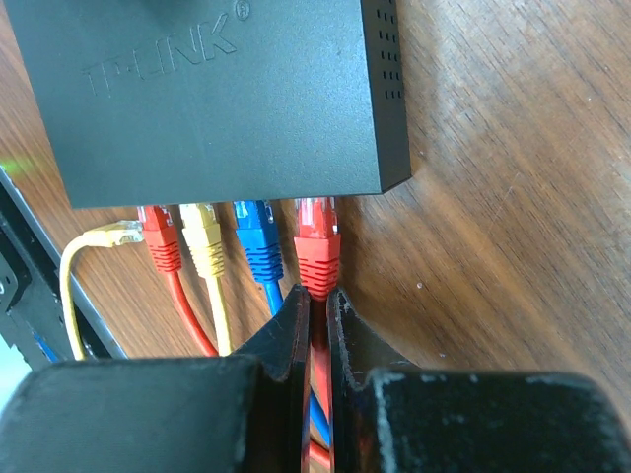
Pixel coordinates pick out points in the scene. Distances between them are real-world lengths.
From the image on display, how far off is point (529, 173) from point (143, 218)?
0.151 meters

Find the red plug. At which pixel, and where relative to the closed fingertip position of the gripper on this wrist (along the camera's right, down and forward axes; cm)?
(317, 241), offset (0.0, -1.8, -2.6)

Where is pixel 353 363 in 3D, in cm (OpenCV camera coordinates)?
(0.6, 2.3, 7.5)

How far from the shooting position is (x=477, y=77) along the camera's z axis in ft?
0.340

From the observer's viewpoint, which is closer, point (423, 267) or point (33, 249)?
point (423, 267)

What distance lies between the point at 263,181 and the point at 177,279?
0.089m

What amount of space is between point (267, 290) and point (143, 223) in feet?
0.228

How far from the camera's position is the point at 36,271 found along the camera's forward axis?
0.912ft

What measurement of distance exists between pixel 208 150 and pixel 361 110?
54 millimetres

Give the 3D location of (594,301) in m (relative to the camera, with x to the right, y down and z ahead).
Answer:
(0.075, 0.016, 0.107)

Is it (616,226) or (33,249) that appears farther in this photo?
(33,249)

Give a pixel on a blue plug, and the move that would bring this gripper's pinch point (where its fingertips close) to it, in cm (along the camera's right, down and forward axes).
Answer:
(258,241), offset (-2.2, -1.8, -1.0)

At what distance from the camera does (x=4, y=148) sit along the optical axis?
25.0 centimetres

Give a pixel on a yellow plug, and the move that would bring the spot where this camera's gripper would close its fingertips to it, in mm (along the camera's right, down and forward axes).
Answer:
(202,237), offset (-47, -20, 5)

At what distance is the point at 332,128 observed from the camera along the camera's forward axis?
101 millimetres

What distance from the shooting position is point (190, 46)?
0.374 feet

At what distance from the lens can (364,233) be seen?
0.449 ft

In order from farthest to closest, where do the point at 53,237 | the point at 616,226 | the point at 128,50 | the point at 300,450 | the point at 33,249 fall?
the point at 33,249, the point at 53,237, the point at 128,50, the point at 616,226, the point at 300,450

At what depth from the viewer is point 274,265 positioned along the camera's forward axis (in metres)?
0.144

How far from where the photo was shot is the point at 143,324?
0.762ft
